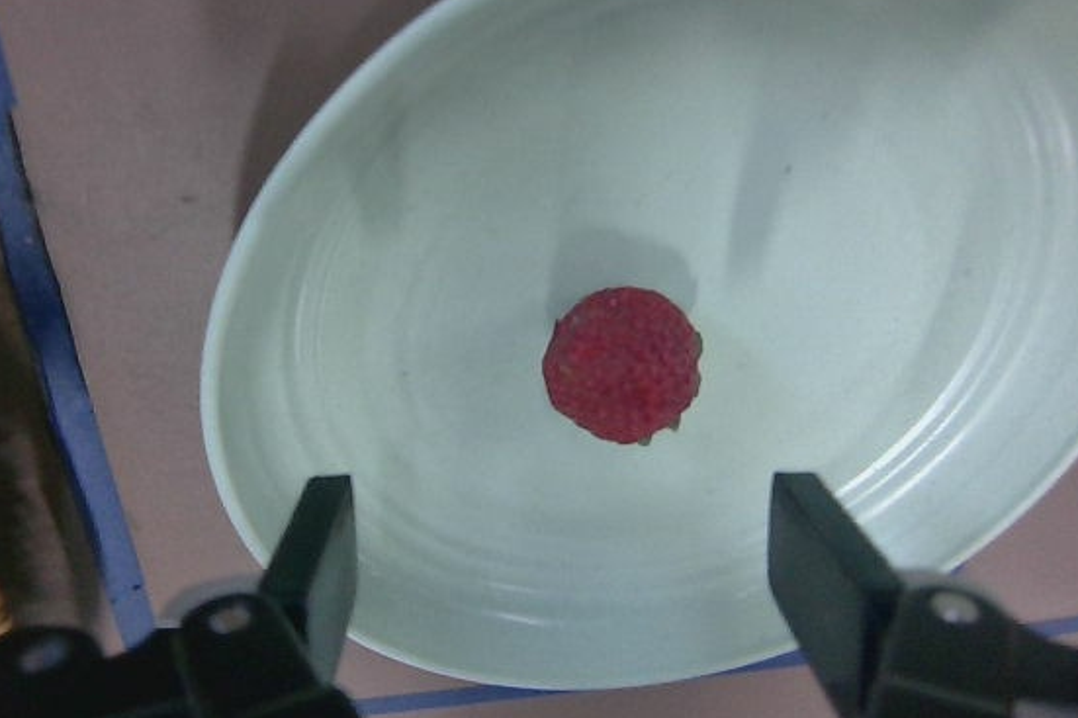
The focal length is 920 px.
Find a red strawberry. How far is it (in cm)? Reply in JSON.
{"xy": [623, 351], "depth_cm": 18.9}
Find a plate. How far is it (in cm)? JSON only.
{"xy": [801, 106], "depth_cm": 17.1}
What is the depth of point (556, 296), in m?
0.19
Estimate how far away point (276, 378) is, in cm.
17.6
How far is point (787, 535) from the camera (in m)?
0.14
